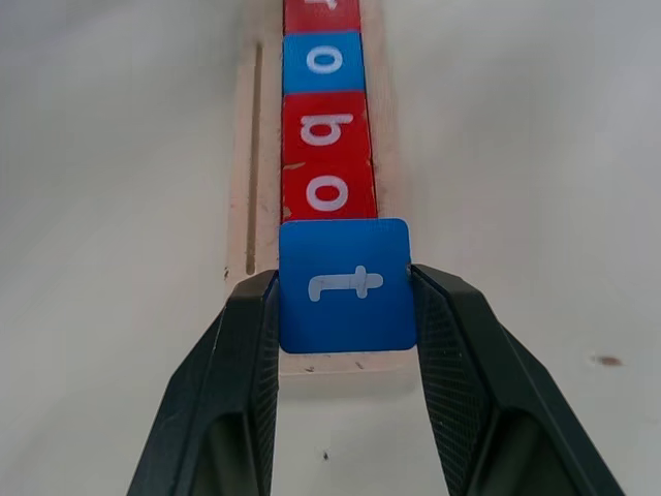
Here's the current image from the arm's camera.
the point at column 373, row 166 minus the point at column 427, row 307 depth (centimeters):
5.6
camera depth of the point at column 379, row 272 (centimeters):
9.6
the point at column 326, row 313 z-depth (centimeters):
9.3
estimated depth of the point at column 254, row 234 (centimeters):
13.9
